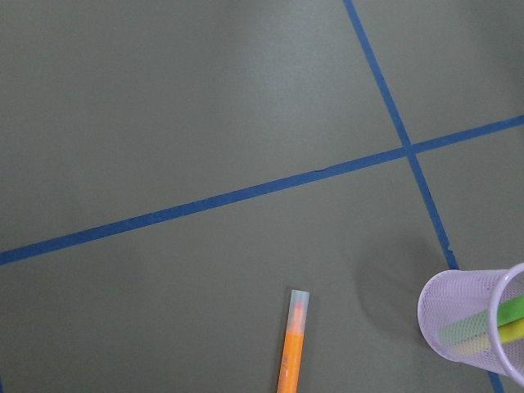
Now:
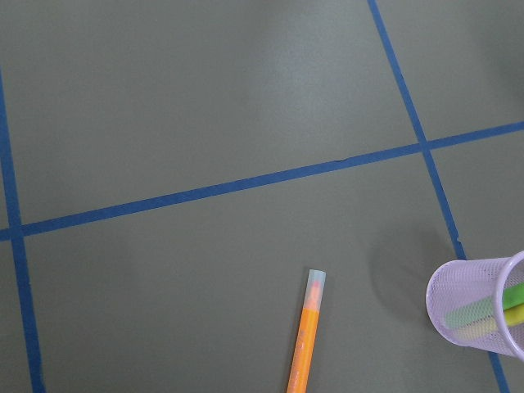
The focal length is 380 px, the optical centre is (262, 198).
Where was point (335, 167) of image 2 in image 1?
[315, 177]
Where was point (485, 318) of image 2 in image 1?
[480, 335]
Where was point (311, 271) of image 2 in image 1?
[293, 292]
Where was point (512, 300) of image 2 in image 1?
[508, 315]
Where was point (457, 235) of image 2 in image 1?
[448, 243]
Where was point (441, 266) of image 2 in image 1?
[432, 278]
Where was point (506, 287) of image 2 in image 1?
[501, 303]
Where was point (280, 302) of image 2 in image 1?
[261, 326]
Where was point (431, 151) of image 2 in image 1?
[417, 154]
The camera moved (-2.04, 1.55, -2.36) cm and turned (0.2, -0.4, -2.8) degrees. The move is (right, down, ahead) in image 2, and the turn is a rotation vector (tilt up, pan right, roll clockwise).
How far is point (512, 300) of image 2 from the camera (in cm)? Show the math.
Match in image 1: (508, 315)
Lens distortion: small
Without the rotation = (508, 315) rotated by (-0.2, 0.4, 2.8) degrees = (506, 329)
Parallax in y = 329 - 300 = 29 px
Pixels from centre = 329 - 198 = 131 px
Depth = (focal length * move down - pixels from centre * move ahead) / parallax = (380 * 1.55 - 131 * (-2.36)) / 29 = (589 - (-309.16)) / 29 = 898.16 / 29 = 31.0 cm
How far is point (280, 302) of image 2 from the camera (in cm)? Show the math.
Match in image 1: (261, 326)
Lens distortion: small
Without the rotation = (261, 326) rotated by (-0.2, 0.4, 2.8) degrees = (257, 327)
Parallax in y = 327 - 302 = 25 px
Pixels from centre = 327 - 198 = 129 px
Depth = (focal length * move down - pixels from centre * move ahead) / parallax = (380 * 1.55 - 129 * (-2.36)) / 25 = (589 - (-304.44)) / 25 = 893.44 / 25 = 35.7 cm
